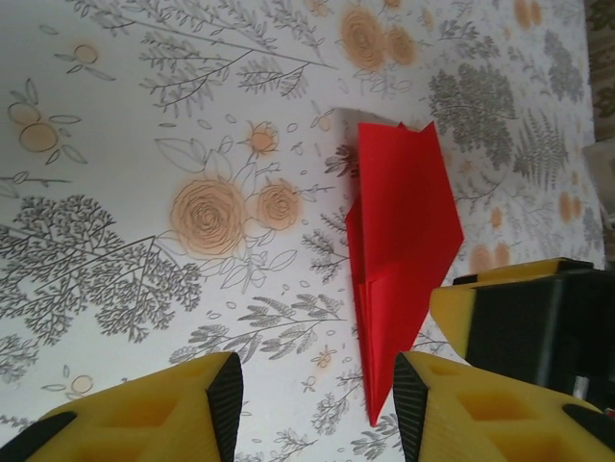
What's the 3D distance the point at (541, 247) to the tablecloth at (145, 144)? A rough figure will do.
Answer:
0.43 m
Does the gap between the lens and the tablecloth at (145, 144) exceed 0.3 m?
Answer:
no
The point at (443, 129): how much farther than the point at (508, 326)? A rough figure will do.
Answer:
0.15 m
